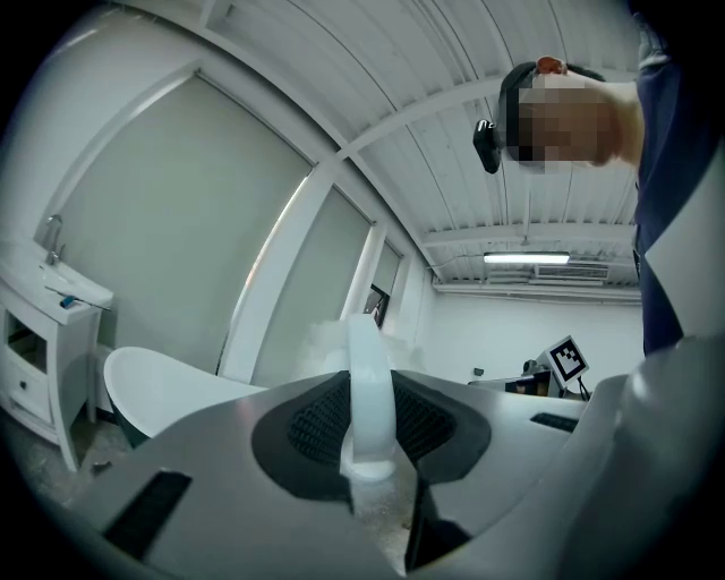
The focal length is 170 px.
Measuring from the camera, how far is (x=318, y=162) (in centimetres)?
139.8

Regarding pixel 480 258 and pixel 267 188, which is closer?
pixel 267 188

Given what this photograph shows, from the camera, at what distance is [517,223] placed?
64.86 inches

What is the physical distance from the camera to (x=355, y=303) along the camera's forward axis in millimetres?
1807

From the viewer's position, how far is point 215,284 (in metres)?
0.932

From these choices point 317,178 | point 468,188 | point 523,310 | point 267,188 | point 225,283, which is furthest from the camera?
point 523,310

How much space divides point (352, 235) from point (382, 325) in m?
1.331

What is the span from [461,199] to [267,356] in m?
2.546

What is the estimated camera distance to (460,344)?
2977mm

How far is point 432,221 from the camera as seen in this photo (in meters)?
2.216

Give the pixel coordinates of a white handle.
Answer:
(370,392)

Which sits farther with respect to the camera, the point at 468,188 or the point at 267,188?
the point at 468,188

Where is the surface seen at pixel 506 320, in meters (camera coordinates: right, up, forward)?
(2.666, -0.561, 2.645)

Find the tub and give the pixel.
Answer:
(169, 392)

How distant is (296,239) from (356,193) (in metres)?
0.918

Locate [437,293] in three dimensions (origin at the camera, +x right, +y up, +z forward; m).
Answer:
(1.626, -0.085, 3.631)

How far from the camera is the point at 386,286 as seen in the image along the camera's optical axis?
2473mm

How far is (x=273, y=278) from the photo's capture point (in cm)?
114.3

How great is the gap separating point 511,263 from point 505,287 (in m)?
0.428
